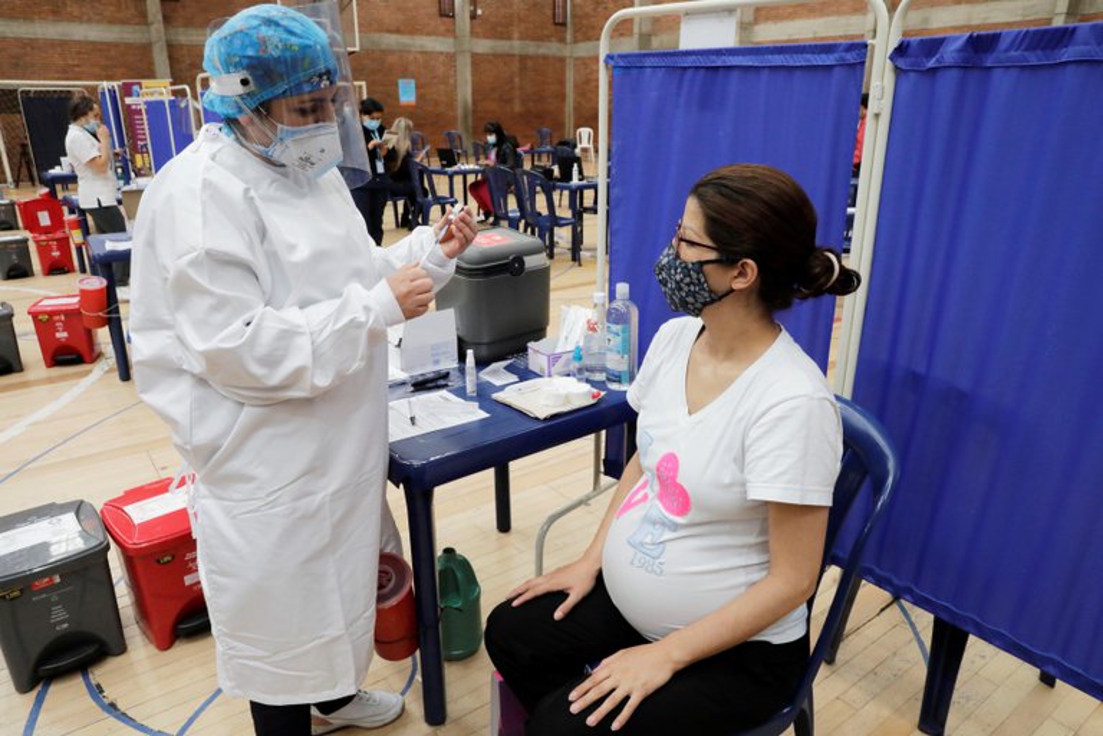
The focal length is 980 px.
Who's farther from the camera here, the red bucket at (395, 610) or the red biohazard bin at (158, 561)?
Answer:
The farther one is the red biohazard bin.
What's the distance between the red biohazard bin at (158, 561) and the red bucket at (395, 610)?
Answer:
About 0.85 metres.
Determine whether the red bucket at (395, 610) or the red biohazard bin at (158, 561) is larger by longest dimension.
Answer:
I'd go with the red biohazard bin.
